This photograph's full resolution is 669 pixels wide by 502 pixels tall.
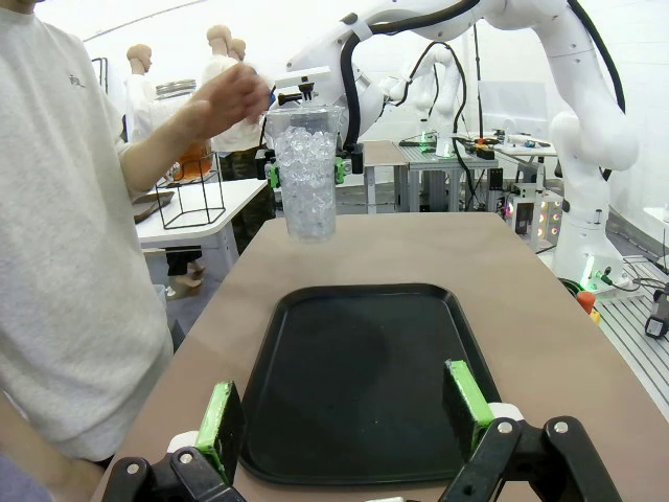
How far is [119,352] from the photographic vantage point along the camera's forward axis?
1.286 ft

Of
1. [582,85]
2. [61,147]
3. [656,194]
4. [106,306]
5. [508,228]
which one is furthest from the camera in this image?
[656,194]

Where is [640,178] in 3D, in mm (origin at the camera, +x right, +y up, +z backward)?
(2720, 848, -2616)

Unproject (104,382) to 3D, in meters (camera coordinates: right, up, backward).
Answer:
(-0.271, -0.126, -0.357)

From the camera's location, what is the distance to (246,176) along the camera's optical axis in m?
2.341

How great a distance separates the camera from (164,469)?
3.51 inches

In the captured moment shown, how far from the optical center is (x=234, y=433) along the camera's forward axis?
12.0cm

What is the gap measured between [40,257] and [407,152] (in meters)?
2.701

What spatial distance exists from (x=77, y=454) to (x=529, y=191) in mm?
2953

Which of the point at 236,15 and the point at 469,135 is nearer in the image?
the point at 469,135

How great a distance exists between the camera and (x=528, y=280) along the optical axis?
0.591m

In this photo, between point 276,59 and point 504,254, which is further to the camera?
point 276,59

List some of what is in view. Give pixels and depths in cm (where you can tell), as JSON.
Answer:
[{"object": "iced cup", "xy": [305, 173]}, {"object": "drink", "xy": [193, 161], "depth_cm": 87.9}, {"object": "black tray", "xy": [366, 378], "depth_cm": 41.8}]

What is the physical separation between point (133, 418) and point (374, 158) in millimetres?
2404

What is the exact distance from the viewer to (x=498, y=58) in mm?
3474

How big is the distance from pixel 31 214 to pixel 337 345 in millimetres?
386

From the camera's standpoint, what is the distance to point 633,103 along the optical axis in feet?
7.810

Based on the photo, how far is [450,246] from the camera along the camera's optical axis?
0.732m
